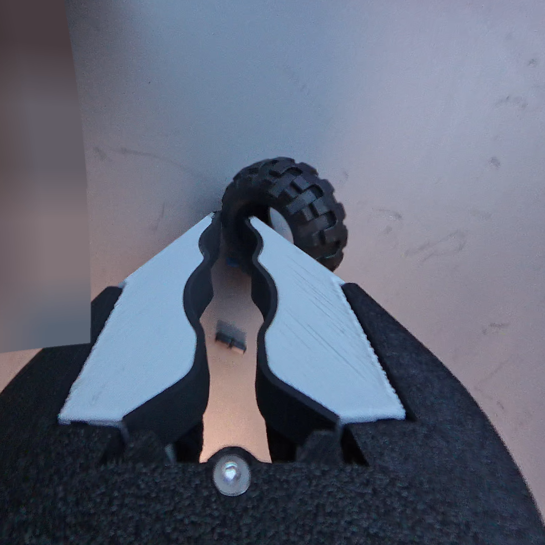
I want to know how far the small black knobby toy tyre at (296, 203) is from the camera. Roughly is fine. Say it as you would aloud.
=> thirteen centimetres
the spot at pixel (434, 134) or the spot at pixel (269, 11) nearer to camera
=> the spot at pixel (269, 11)
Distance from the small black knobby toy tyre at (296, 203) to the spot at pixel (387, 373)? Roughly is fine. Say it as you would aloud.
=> seven centimetres
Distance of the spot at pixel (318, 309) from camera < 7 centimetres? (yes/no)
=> no
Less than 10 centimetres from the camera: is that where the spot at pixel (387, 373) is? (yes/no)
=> yes
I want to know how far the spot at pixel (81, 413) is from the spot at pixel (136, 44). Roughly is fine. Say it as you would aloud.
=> fifteen centimetres
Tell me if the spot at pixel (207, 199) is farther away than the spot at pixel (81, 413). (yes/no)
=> yes
